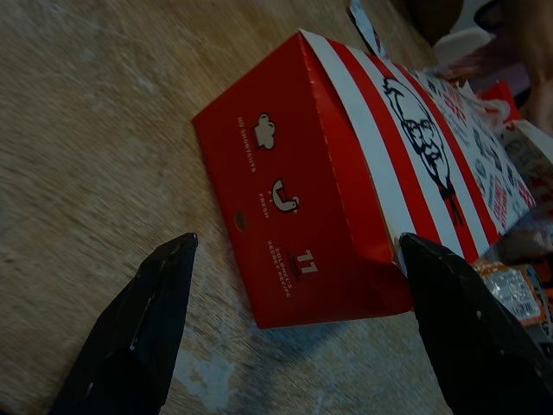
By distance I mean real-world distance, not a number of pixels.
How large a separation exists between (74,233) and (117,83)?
0.227ft

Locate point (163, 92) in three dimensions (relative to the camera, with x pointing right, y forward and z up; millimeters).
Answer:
(-55, 165, 55)

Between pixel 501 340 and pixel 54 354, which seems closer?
pixel 501 340

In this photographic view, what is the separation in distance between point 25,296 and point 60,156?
48mm

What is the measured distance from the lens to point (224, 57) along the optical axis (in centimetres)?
20.9

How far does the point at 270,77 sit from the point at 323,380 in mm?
151

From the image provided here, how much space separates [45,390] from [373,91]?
151 mm

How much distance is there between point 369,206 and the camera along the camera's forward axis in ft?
0.387

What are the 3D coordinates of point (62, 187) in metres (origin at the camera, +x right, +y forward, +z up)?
(-0.074, 0.117, 0.007)

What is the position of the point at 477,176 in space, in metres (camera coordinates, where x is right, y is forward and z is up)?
(0.108, 0.191, 0.017)

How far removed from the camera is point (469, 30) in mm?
721

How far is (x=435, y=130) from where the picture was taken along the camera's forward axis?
0.171 meters

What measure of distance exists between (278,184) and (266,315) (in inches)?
2.38

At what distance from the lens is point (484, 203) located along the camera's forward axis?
0.183m

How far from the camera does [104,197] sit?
127 mm

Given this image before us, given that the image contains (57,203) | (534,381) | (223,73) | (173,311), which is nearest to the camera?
(534,381)

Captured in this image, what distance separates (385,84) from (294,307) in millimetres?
105

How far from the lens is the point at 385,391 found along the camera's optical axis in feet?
0.720

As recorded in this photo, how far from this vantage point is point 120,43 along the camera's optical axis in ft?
0.511

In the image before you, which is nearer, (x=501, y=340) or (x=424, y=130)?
(x=501, y=340)

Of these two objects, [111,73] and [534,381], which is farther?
[111,73]

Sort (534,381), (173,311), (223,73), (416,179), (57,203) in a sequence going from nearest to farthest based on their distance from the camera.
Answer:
1. (534,381)
2. (173,311)
3. (57,203)
4. (416,179)
5. (223,73)

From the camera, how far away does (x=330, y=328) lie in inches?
7.84
